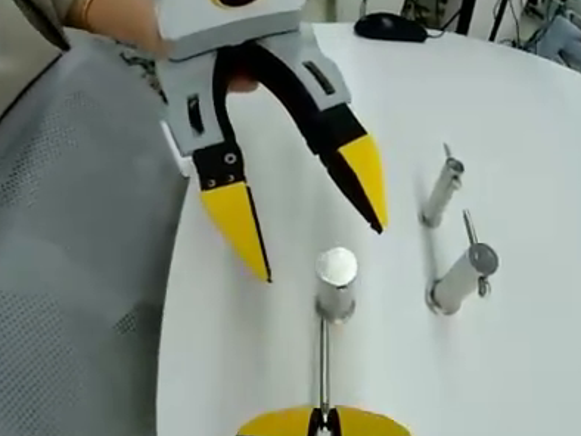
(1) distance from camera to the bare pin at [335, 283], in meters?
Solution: 0.14
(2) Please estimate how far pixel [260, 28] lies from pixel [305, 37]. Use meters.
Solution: 0.03
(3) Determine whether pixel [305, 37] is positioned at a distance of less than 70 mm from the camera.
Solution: nope
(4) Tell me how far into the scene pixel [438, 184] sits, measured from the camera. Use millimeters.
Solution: 190
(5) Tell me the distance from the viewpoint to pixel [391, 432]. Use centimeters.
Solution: 7
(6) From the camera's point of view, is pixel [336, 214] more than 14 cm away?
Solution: yep
